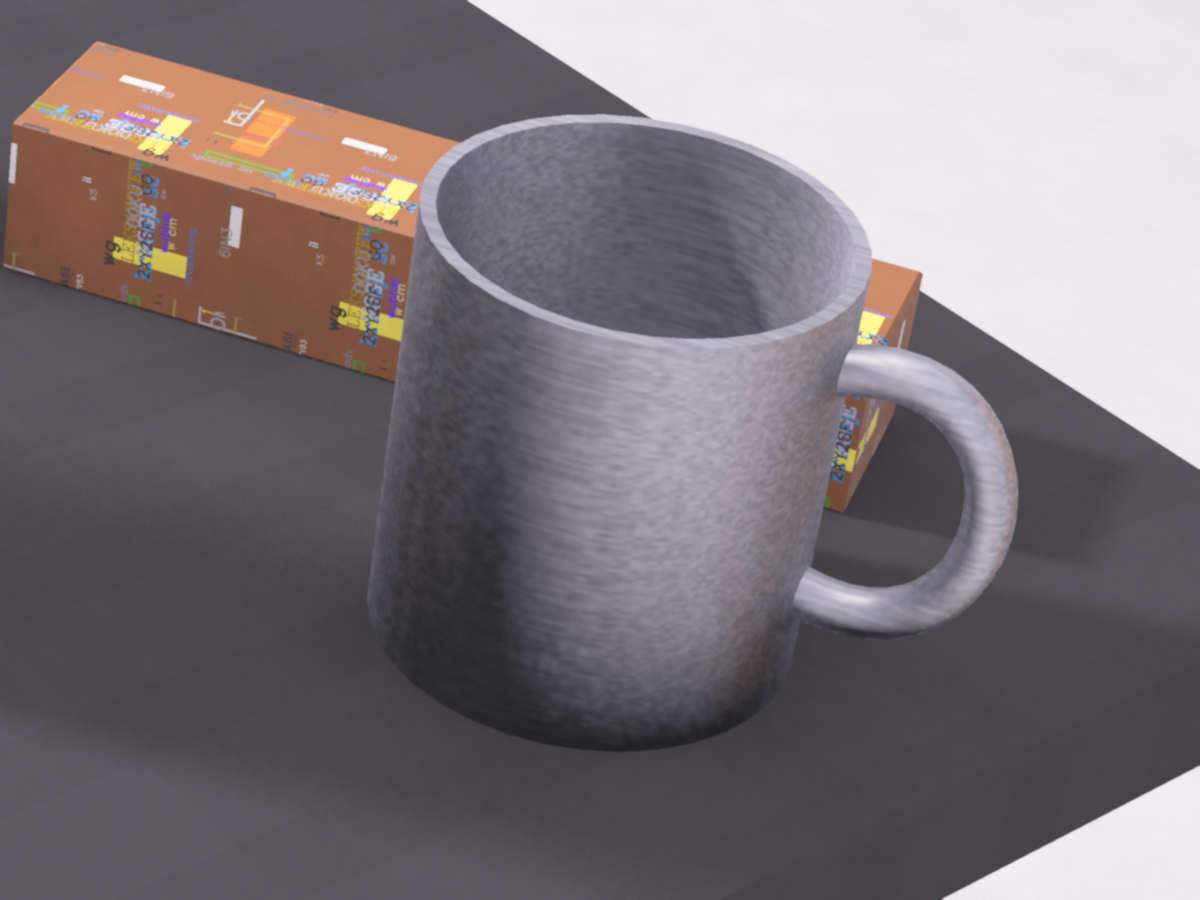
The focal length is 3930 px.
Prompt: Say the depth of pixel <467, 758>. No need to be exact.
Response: Close to 73 centimetres.

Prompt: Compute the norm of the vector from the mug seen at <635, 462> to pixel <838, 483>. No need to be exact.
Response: It's about 12 centimetres.

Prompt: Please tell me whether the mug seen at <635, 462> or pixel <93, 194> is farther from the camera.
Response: Pixel <93, 194> is further away.

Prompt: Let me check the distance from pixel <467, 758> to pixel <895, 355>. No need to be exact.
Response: Estimated: 11 centimetres.

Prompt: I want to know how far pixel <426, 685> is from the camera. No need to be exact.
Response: The depth is 74 centimetres.

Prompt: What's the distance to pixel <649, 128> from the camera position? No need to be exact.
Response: It's about 76 centimetres away.

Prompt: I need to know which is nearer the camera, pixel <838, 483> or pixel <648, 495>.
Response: Pixel <648, 495> is closer to the camera.

